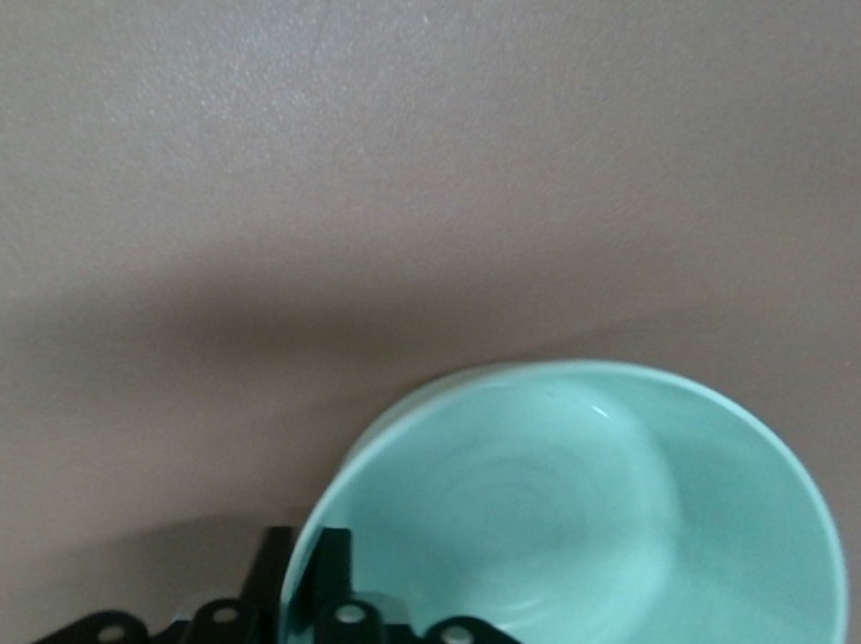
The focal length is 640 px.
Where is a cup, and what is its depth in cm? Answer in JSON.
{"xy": [599, 507], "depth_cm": 17.2}
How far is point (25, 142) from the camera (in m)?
0.141
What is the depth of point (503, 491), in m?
0.170
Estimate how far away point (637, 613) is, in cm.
17.3
